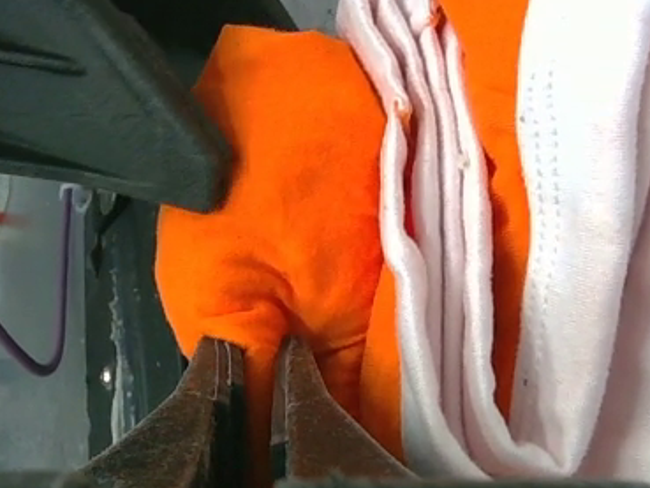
Query: Quick one: how much further out is the spot at pixel (233, 208) than the spot at pixel (620, 187), in metres? Return JSON.
Result: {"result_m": 0.036}
Query: Length of the straight line joining the spot at pixel (41, 81) and the spot at pixel (118, 256), in metres? Return JSON.
Result: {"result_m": 0.234}
Query: Depth reading at the spot at pixel (402, 140), in metres? Return JSON.
Result: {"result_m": 0.130}
Query: Looking at this photo, what's the depth of the spot at pixel (446, 249), in metres? Return JSON.
Result: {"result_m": 0.121}
Query: Can you tell how much farther the camera is from the spot at pixel (118, 256) than from the spot at pixel (41, 81), in metres? Return JSON.
Result: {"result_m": 0.224}
Query: how far away is the spot at pixel (406, 406) from the camera in this shot
Report lengths in metres. Return JSON.
Result: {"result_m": 0.111}
